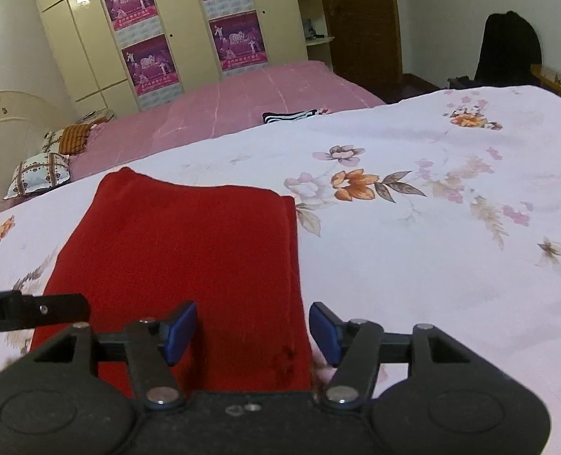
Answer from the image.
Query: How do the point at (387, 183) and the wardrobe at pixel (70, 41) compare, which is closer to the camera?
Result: point at (387, 183)
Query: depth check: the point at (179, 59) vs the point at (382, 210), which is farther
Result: point at (179, 59)
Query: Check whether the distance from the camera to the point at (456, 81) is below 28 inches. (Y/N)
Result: N
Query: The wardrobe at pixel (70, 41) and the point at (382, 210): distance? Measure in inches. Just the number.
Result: 107.0
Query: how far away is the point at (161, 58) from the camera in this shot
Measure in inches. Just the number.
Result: 79.4
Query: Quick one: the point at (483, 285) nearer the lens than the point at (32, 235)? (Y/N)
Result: Y
